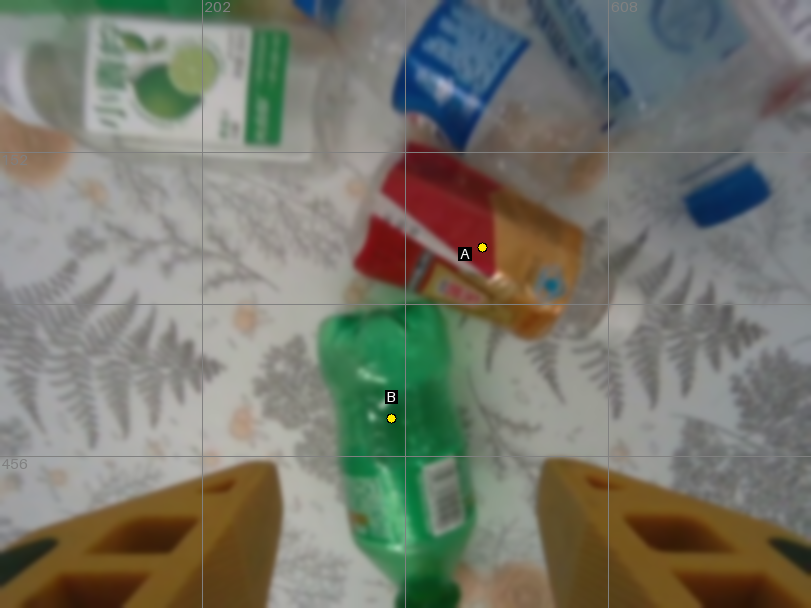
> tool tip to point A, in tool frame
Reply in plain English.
In the end effector's own frame, reaching point A takes a move of 3.0cm to the right, 0.2cm up and 12.3cm forward.
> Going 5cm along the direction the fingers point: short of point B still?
Yes.
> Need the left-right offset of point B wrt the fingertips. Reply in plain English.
In the left-right direction, point B is displaced from the claw by 0.7cm to the left.
